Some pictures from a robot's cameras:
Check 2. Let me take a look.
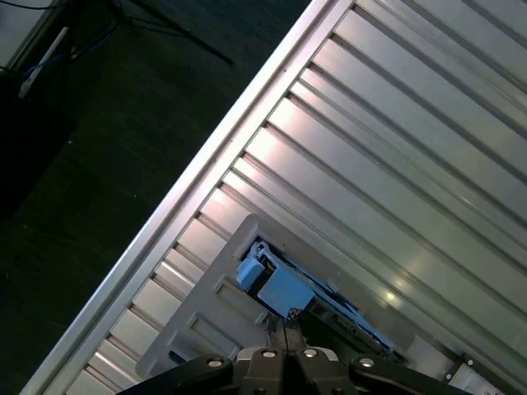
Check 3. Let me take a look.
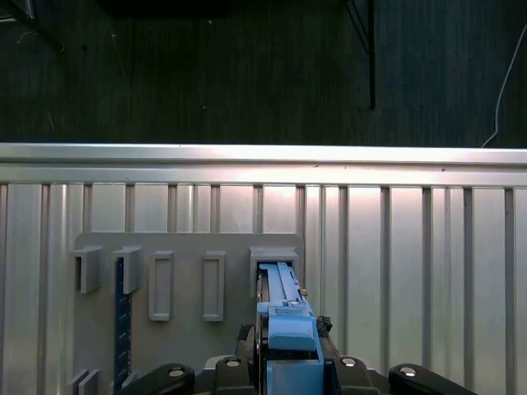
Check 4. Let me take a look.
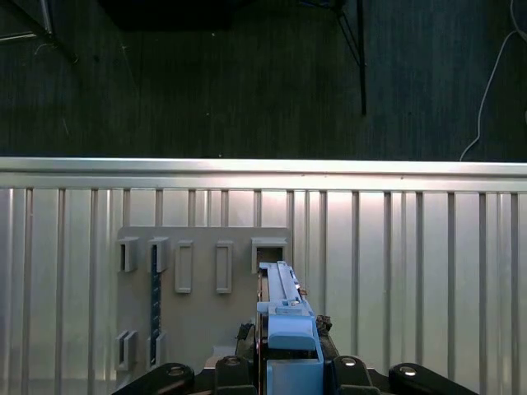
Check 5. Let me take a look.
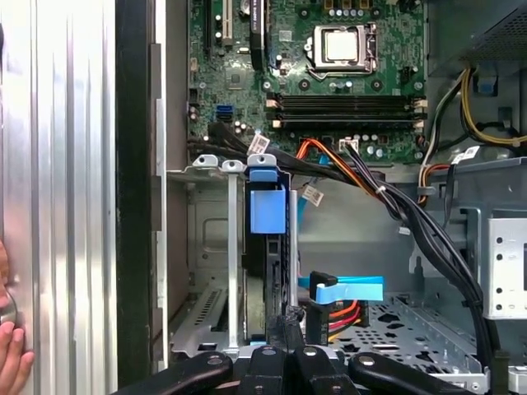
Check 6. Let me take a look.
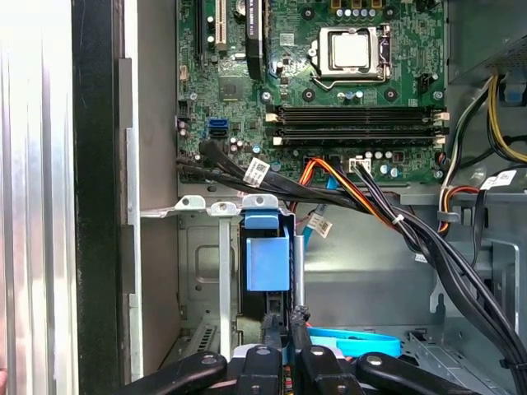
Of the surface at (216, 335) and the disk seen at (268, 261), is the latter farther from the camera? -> No.
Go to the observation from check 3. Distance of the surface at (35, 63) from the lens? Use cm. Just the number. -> 112.7
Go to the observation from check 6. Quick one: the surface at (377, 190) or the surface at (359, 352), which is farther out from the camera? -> surface at (377, 190)
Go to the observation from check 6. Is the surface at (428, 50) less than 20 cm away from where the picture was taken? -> No.
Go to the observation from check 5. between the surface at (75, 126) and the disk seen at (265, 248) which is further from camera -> surface at (75, 126)
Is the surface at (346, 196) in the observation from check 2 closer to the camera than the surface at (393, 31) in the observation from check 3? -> Yes.
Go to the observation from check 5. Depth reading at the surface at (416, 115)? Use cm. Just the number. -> 32.5
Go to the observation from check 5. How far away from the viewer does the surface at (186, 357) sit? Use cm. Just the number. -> 19.9
